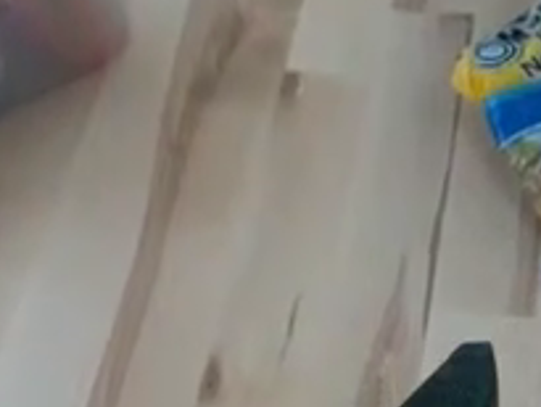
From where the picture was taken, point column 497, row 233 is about 14.2 inches away.
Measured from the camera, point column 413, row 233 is 14.5 inches away.
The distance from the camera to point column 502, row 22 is 16.2 inches.
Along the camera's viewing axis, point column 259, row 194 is 15.5 inches out.
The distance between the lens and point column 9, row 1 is 15.6 inches.
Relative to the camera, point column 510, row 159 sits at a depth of 13.8 inches.
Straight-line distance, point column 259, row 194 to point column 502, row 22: 5.7 inches.
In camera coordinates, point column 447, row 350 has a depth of 13.5 inches.
